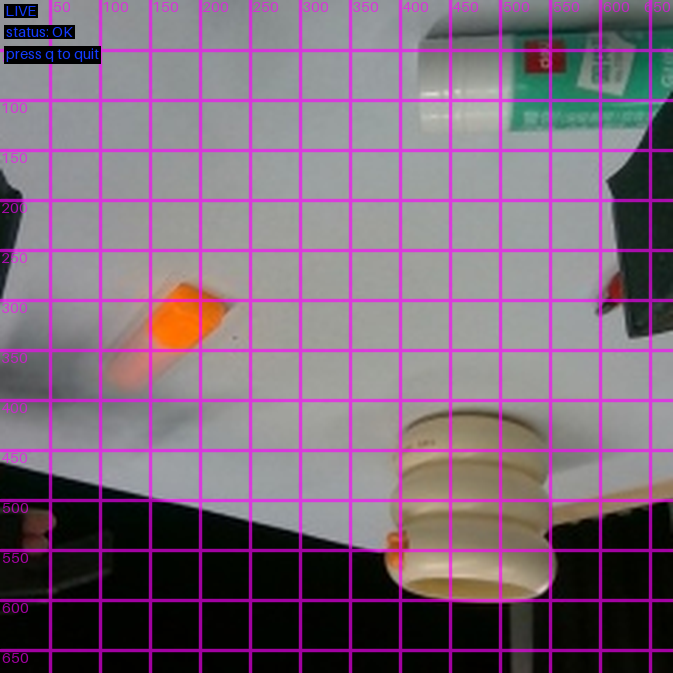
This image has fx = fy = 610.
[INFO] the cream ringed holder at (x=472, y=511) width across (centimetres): 9.8
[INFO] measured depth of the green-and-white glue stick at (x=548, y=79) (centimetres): 15.9
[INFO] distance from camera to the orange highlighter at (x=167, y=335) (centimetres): 30.3
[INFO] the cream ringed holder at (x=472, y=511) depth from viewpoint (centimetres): 35.4
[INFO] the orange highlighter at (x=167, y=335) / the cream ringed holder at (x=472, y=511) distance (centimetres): 19.7
